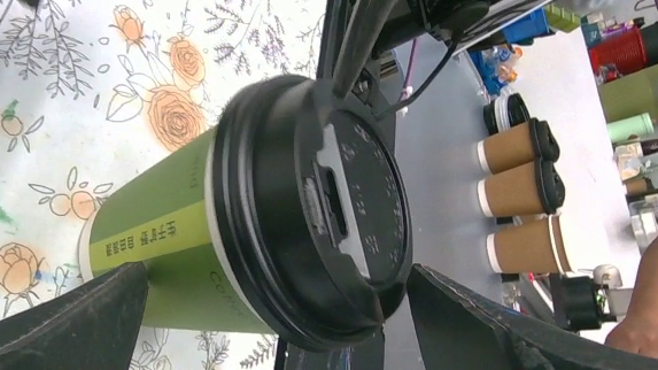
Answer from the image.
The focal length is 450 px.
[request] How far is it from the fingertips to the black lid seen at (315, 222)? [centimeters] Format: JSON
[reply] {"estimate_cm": 4.2}
